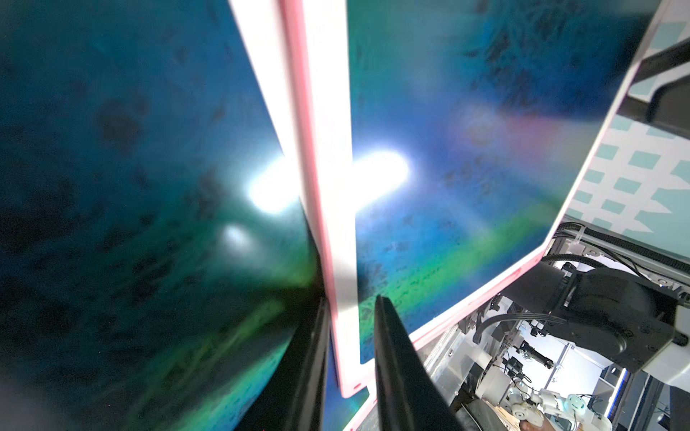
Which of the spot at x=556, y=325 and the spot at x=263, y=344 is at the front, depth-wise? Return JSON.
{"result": "spot at x=263, y=344"}

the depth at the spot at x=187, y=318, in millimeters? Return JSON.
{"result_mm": 65}

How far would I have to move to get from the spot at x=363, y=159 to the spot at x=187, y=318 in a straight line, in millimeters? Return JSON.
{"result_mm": 65}

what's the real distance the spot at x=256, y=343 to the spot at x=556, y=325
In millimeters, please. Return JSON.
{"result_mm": 340}

